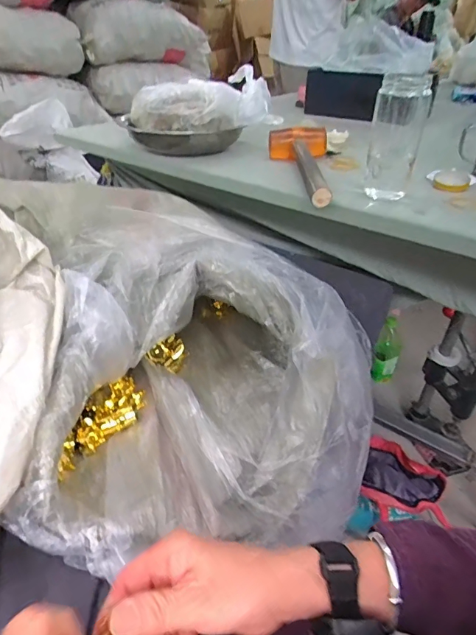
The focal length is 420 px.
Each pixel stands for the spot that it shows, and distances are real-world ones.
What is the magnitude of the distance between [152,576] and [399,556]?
0.17 metres

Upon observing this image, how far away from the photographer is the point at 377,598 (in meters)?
0.28

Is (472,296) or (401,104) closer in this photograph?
(401,104)

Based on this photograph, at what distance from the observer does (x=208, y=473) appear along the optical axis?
0.44 meters

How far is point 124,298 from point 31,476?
0.694 ft

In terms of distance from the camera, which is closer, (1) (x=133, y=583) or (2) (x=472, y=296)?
(1) (x=133, y=583)

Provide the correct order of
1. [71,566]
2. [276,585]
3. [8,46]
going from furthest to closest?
[8,46] → [71,566] → [276,585]

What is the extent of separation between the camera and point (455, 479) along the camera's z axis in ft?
3.32

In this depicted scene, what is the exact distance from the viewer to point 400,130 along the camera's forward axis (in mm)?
582

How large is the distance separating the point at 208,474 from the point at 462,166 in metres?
0.67

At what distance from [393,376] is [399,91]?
2.770 feet

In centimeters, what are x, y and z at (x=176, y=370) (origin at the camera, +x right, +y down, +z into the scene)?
(-8.3, 7.1, 56.7)

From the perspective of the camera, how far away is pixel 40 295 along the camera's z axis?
0.50m

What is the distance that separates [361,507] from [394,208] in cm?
60.1

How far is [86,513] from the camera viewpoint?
394 millimetres

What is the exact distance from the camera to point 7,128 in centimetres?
216.5

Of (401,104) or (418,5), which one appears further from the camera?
(418,5)

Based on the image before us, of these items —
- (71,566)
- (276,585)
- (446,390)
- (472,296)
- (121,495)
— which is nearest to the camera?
(276,585)

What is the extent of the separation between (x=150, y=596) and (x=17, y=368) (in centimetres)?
25.3

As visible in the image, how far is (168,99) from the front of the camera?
0.74 m

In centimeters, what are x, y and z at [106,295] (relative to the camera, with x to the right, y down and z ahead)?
(-15.3, -2.6, 48.8)

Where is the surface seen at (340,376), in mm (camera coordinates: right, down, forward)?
(115, 65, 467)

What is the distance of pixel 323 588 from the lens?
0.28 metres
